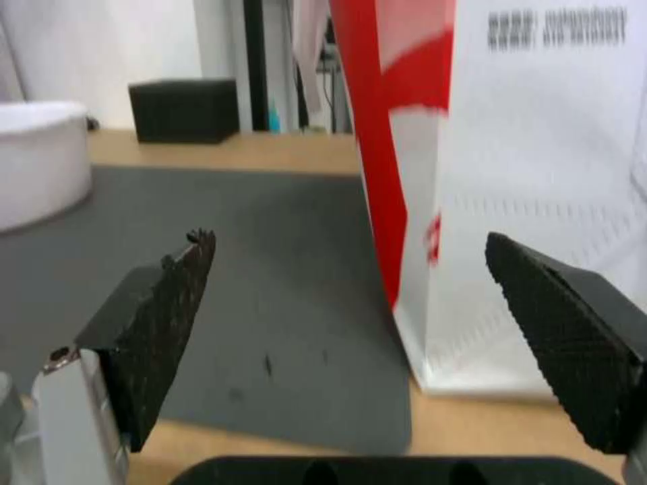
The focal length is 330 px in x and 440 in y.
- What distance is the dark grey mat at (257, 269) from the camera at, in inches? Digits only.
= 13.8
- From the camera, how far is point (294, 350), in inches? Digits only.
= 10.4
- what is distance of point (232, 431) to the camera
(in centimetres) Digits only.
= 20.8
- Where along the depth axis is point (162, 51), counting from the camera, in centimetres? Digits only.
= 81.7
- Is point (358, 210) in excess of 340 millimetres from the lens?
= yes
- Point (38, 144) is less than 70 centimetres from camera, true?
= yes
